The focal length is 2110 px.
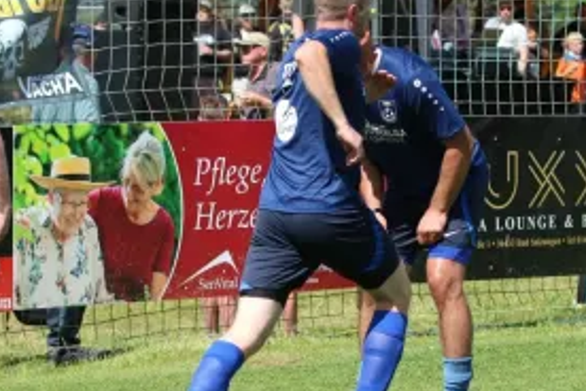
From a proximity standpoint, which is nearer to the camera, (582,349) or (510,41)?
(582,349)

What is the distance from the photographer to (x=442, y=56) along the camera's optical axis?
627 inches

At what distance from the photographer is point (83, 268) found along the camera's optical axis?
13.5m

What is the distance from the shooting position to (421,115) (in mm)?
9850

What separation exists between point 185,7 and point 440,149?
17.5 feet

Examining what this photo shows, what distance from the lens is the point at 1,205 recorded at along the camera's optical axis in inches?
381

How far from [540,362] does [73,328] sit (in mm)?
3176

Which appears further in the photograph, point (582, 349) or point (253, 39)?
point (253, 39)

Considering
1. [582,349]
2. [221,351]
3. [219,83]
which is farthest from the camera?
[219,83]

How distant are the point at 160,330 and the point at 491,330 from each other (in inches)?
93.5

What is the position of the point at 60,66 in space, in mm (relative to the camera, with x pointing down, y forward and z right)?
(-865, 14278, -1566)

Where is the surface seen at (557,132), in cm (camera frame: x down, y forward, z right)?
(-46, 1545, 193)

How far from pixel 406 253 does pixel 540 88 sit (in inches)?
240

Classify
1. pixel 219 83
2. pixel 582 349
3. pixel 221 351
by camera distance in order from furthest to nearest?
pixel 219 83, pixel 582 349, pixel 221 351

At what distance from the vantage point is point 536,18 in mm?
17130

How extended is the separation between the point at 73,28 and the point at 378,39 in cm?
223

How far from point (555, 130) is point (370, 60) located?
6075 mm

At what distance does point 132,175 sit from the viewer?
45.1ft

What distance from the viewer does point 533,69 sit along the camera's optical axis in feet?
53.9

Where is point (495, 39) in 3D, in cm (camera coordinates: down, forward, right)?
(-121, 1646, 158)

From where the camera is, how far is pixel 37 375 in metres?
13.3

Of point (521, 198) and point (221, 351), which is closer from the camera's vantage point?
point (221, 351)

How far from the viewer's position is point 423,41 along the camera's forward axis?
1547 centimetres
